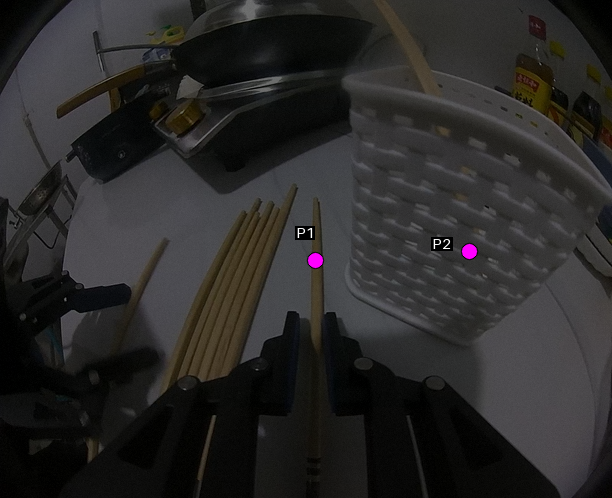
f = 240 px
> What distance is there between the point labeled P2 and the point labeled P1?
0.105 metres
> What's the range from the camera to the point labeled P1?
0.161 metres
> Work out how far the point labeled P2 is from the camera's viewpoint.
0.070 metres
